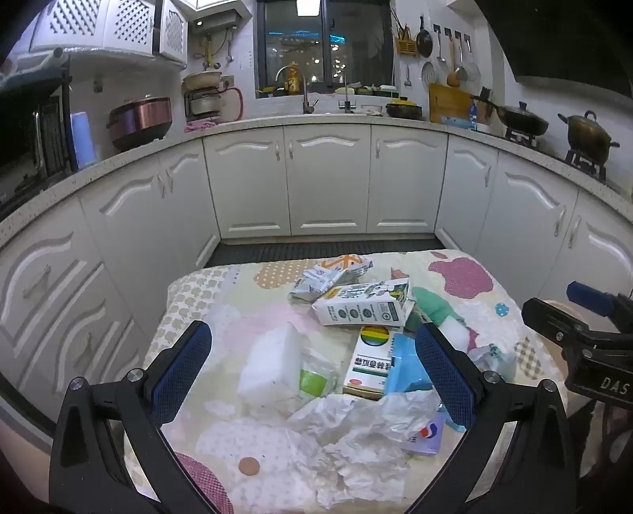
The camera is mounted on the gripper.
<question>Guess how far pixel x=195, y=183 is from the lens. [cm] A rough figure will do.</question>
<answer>110 cm.</answer>
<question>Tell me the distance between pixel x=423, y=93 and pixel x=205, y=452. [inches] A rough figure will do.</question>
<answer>81 in.</answer>
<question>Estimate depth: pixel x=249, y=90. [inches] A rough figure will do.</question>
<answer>56 in.</answer>
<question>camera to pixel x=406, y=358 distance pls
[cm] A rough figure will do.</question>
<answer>23 cm.</answer>
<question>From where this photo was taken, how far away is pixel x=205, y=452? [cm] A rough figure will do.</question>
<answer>17 cm.</answer>
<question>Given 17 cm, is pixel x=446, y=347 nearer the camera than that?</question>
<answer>Yes.</answer>
